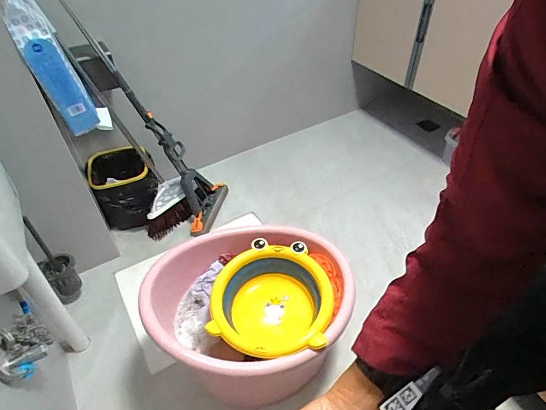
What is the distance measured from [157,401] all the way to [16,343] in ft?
1.464

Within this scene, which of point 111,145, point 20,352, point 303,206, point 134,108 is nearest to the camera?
point 20,352

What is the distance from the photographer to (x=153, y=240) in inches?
56.09

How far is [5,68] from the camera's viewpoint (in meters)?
0.879

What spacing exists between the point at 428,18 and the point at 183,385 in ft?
4.920

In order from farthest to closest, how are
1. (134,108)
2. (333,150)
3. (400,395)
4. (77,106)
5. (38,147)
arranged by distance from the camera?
(333,150)
(134,108)
(38,147)
(77,106)
(400,395)

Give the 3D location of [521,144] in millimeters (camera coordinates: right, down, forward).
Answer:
(165, -40, 244)

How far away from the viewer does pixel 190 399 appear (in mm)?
1046

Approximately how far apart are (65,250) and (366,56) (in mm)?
1521

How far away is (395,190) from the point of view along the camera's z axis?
1.620 m

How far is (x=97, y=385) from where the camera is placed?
1.040 metres

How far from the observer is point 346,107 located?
2.035 metres

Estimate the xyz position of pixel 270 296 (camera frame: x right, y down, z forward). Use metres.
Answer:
(-0.006, 0.245, 0.988)

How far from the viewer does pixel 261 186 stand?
1.637m

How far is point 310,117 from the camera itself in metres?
1.970

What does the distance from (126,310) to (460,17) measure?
1.601 metres

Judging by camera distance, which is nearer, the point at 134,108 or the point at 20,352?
the point at 20,352

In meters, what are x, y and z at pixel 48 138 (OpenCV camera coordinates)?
(-0.667, -0.196, 1.092)

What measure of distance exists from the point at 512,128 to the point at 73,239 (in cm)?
131.7

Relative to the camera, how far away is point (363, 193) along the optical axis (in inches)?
63.95

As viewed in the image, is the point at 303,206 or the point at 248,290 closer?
the point at 248,290

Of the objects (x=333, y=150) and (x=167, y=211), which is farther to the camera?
(x=333, y=150)

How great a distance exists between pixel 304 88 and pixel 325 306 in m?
1.256
